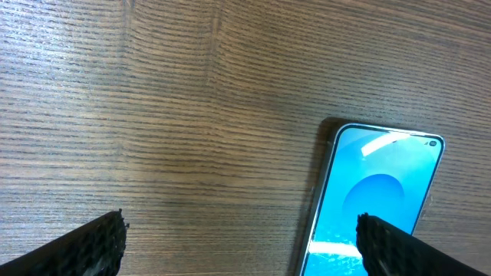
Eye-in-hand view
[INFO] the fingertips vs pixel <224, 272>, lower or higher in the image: Higher
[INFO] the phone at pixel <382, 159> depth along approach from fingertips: 5 centimeters
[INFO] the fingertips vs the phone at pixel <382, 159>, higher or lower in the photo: Lower
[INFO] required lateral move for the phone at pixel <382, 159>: Right
